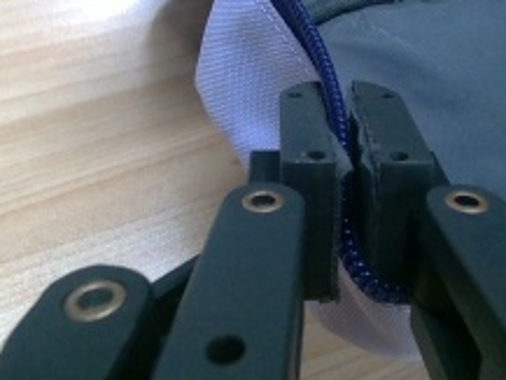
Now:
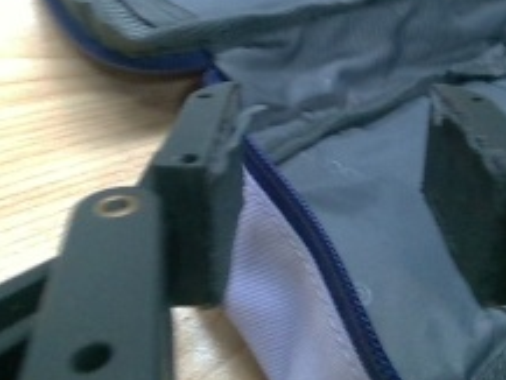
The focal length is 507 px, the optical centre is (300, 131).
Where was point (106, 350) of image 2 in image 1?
on the gripper
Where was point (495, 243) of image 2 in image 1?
on the gripper
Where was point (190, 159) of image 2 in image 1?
on the gripper
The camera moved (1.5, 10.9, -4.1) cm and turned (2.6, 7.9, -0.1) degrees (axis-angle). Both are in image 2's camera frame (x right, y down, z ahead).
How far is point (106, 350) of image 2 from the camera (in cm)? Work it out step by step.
Same point in image 1: it moves with the camera, so can't triangulate
Depth ~ 5.2 cm
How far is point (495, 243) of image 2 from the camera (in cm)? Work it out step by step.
Same point in image 1: it moves with the camera, so can't triangulate
Depth ~ 7.9 cm
